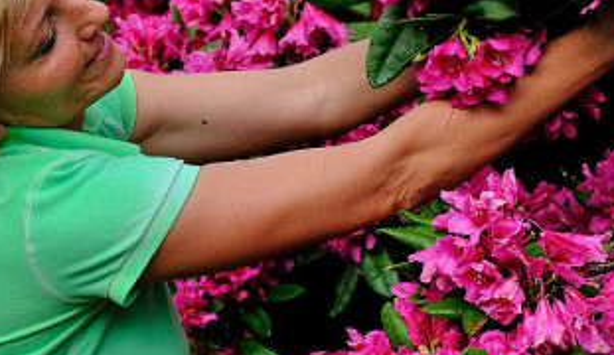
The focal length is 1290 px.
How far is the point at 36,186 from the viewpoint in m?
1.80

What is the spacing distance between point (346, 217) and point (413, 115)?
17 cm

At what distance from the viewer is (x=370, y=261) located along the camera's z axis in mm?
2352

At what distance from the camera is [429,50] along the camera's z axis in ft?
6.00

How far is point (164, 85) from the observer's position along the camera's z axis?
2.35m

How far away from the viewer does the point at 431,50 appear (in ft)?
5.97

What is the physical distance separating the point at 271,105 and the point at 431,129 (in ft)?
1.79

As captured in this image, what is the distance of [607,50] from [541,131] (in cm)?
40

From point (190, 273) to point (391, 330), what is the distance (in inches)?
11.4

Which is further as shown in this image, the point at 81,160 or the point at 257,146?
the point at 257,146

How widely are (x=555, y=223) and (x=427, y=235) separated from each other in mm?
373

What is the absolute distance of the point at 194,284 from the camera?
101 inches

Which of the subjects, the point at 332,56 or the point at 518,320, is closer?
the point at 518,320

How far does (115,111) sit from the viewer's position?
7.50 ft

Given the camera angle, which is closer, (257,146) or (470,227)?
(470,227)

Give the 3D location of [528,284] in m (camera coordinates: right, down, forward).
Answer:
(0.29, 0.14, 1.71)

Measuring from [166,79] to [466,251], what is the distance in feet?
2.84

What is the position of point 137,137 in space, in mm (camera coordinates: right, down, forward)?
(-304, -74, 2353)

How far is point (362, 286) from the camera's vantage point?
2566 mm

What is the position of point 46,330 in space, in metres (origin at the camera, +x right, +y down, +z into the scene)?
(-0.37, 0.22, 1.89)

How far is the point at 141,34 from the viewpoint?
9.59ft
